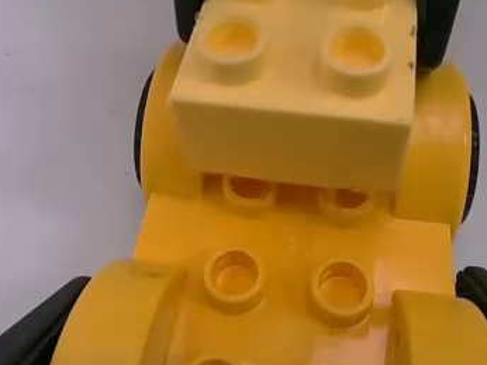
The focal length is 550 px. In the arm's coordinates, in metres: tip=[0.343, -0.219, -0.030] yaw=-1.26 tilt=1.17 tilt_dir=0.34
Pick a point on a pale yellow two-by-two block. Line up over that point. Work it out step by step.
Pale yellow two-by-two block: pixel (292, 120)
Going straight down, the gripper lands at: (275, 303)
Gap right in the image ≈ 0.005 m
Gap up in the image ≈ 0.011 m
Image right, in the arm's axes = (cos(yaw), sin(yaw)) = (cos(-1.26), sin(-1.26)) = (0.306, -0.952)
Image up, in the arm's axes = (-sin(yaw), cos(yaw)) = (0.952, 0.306)
Move = gap right × image right + gap up × image up = 0.005 × (0.306, -0.952) + 0.011 × (0.952, 0.306) = (0.012, -0.001) m
New position = tip + move = (0.343, -0.219) + (0.012, -0.001) = (0.355, -0.220) m
Length of the move = √(0.012² + (-0.001)²) = 0.012 m
Lined up already (within 0.02 m)? 0.012 < 0.02, so yes
